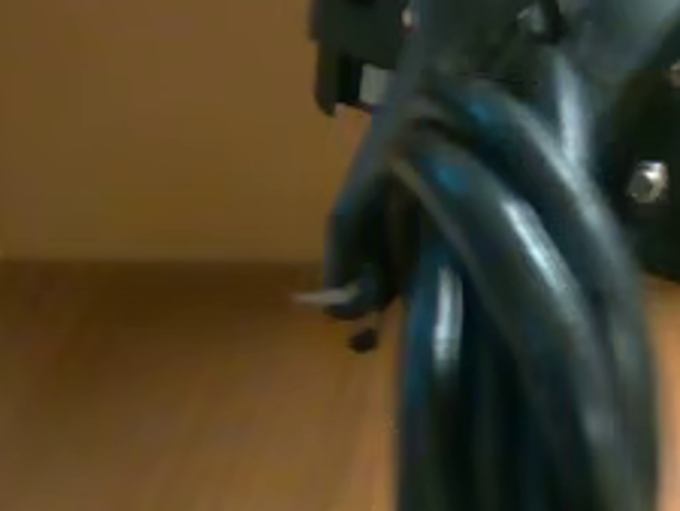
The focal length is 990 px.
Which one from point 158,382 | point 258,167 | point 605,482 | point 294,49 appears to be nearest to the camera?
point 605,482

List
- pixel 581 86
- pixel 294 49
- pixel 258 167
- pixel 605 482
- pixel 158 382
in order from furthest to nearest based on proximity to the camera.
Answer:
pixel 258 167, pixel 294 49, pixel 158 382, pixel 581 86, pixel 605 482

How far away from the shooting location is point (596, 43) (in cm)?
13.1

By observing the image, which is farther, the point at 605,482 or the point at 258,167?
the point at 258,167

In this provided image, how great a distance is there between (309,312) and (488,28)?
789 mm

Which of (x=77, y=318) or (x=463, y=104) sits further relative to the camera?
(x=77, y=318)

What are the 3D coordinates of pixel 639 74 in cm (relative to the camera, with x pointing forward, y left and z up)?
(13.0, -4.0, 2.5)

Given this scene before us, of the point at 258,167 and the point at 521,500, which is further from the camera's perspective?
the point at 258,167

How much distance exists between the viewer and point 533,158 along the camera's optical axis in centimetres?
8.5

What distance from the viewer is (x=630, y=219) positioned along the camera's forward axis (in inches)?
6.50

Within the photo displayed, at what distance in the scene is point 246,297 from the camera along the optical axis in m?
0.945

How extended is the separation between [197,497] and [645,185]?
60.4cm

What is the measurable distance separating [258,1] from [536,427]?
84.3 cm

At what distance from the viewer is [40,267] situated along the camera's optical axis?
102.7 cm

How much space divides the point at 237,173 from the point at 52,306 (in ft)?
0.681

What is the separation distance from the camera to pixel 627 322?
8.0 centimetres

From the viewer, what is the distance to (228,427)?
78.0 centimetres

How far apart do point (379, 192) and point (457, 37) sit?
0.107ft

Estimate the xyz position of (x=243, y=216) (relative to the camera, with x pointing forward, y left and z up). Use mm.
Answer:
(992, 89, 37)

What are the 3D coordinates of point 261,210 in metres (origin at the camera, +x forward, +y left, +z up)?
(0.987, 0.072, 0.043)

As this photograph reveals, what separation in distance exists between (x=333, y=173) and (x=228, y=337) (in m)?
0.185

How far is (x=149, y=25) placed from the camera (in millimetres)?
916

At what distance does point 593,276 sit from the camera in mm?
81
